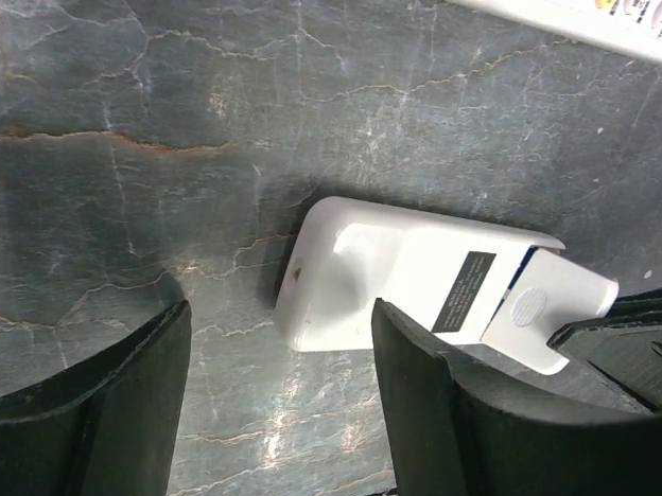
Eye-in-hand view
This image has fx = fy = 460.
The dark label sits 8 centimeters from the gripper's fingertips.
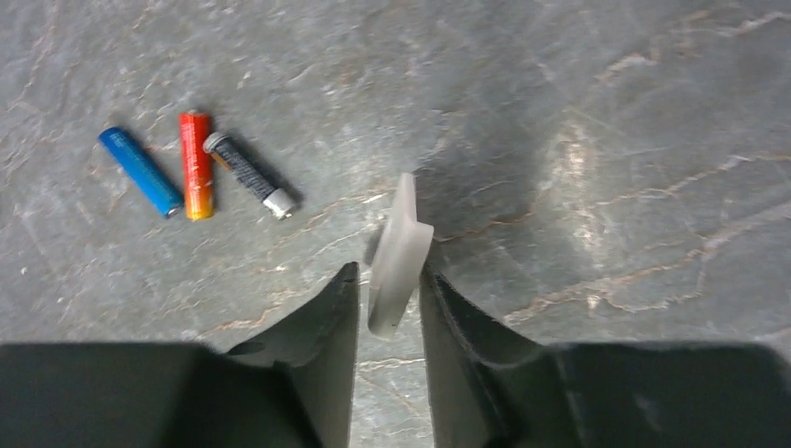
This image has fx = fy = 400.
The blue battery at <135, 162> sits 12 centimeters from the gripper's fingertips.
